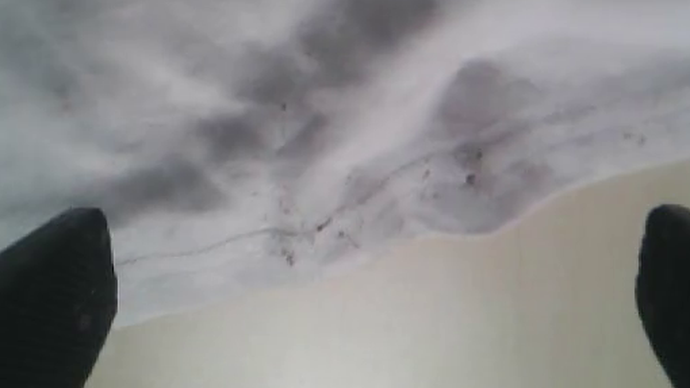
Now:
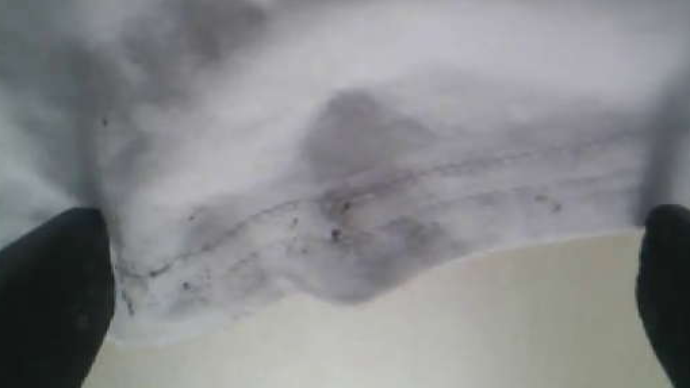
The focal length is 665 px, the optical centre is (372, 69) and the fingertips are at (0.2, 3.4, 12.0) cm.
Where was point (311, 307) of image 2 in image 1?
[439, 243]
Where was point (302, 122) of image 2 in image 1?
[437, 90]
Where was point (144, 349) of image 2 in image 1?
[303, 289]
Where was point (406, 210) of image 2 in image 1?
[523, 154]
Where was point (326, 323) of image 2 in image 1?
[452, 256]
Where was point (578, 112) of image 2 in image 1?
[659, 63]
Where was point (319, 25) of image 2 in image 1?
[470, 8]
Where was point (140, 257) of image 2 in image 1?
[310, 216]
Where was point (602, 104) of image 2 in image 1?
[681, 54]
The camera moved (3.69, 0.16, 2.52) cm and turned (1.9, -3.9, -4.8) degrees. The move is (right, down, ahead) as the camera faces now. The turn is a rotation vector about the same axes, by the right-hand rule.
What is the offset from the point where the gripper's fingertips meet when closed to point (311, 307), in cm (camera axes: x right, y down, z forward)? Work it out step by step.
Same point in image 1: (439, 243)
Lens distortion: small
Corrected for the turn = (439, 243) rotated by (-1.9, 3.9, 4.8) degrees = (470, 275)
Parallax in x = 470 - 311 = 159 px
Pixels from centre = 470 - 372 = 98 px
Depth = (focal length * move right - pixels from centre * move ahead) / parallax = (665 * 3.69 - 98 * 2.52) / 159 = (2453.85 - 246.96) / 159 = 2206.89 / 159 = 13.9 cm
Right of the camera = (x - centre x) * depth / focal length = (311 - 372) * 13.9 / 665 = -1.3 cm
Down from the camera = (y - centre y) * depth / focal length = (307 - 69) * 13.9 / 665 = 5.0 cm
Offset = (right, down, depth) - fingertips = (-1.3, 5.0, 13.9) - (0.2, 3.4, 12.0) = (-1.5, 1.6, 1.9) cm
Between the fingers? no
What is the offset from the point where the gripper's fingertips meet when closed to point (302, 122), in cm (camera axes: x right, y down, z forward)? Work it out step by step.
Same point in image 1: (437, 90)
Lens distortion: small
Corrected for the turn = (437, 90) rotated by (-1.9, 3.9, 4.8) degrees = (480, 120)
Parallax in x = 480 - 302 = 178 px
Pixels from centre = 480 - 372 = 108 px
Depth = (focal length * move right - pixels from centre * move ahead) / parallax = (665 * 3.69 - 108 * 2.52) / 178 = (2453.85 - 272.16) / 178 = 2181.69 / 178 = 12.3 cm
Right of the camera = (x - centre x) * depth / focal length = (302 - 372) * 12.3 / 665 = -1.3 cm
Down from the camera = (y - centre y) * depth / focal length = (122 - 69) * 12.3 / 665 = 1.0 cm
Offset = (right, down, depth) - fingertips = (-1.3, 1.0, 12.3) - (0.2, 3.4, 12.0) = (-1.5, -2.4, 0.3) cm
Between the fingers? no
